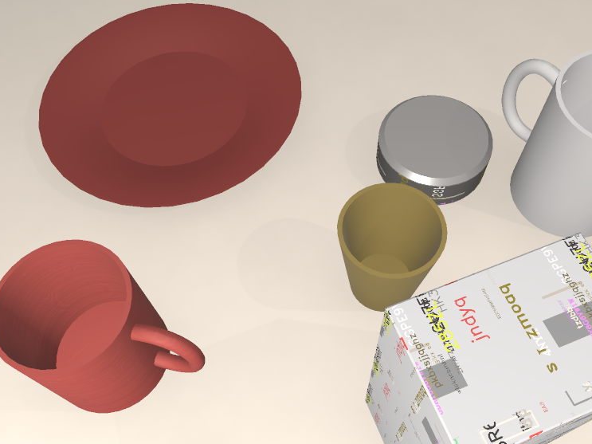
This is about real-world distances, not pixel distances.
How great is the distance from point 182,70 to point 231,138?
0.298 feet

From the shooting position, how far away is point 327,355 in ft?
1.337

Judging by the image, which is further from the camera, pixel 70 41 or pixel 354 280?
pixel 70 41

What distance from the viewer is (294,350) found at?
41.1 centimetres

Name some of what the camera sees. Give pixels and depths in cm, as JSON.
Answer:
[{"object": "mug", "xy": [562, 152], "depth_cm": 38.0}, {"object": "plate", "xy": [170, 105], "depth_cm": 51.8}, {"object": "can", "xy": [434, 147], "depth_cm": 44.5}, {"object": "cup", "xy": [390, 242], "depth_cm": 42.6}]

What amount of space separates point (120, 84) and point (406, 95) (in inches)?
9.85

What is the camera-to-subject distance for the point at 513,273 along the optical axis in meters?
0.252

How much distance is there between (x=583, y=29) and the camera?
0.543 metres

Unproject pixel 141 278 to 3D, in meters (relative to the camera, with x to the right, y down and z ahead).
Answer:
(-0.114, 0.042, 0.443)

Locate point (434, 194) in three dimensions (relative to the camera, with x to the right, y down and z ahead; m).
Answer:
(0.102, -0.021, 0.443)

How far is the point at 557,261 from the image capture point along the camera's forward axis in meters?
0.254

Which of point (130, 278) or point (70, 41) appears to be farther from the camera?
point (70, 41)

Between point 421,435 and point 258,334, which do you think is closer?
point 421,435

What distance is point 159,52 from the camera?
1.799ft

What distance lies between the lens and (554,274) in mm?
251

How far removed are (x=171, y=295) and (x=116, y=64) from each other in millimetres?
230

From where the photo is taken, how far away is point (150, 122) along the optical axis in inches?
20.06

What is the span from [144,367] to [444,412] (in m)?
0.211
